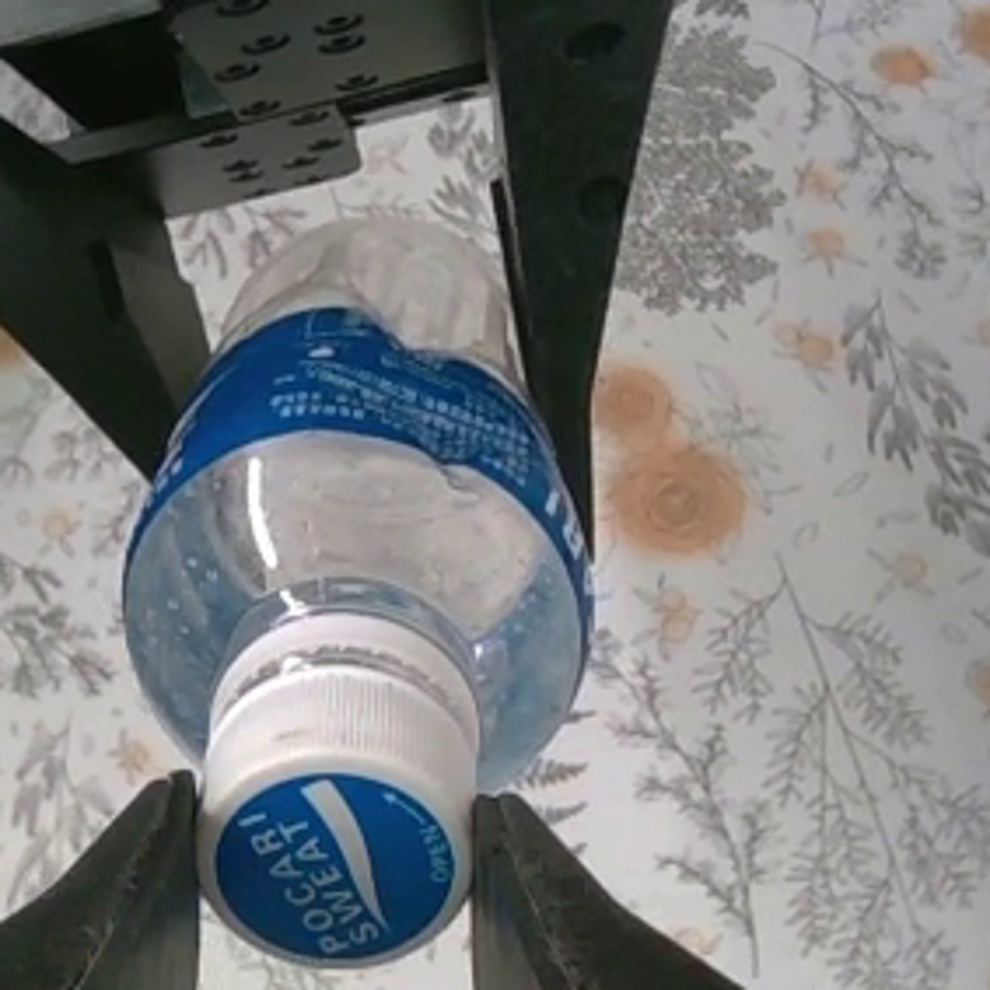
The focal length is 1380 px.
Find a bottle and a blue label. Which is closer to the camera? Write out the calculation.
Bottle: pixel (355, 561), depth ~ 16.3 cm
Blue label: pixel (337, 865), depth ~ 11.7 cm
Depths: 11.7 < 16.3
Answer: blue label
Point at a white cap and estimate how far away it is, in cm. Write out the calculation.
Location: (344, 718)
Edge pixels: (203, 781), (472, 797)
Size in the image = sqrt((472 - 203)**2 + (797 - 781)**2) = 269 px
Real size ~ 2.8 cm
Distance from the camera = focal length * real size / size in the image = 1380 * 2.8 / 269 = 14.4 cm
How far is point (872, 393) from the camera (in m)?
0.47
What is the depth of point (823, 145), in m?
0.52
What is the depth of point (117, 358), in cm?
21.4
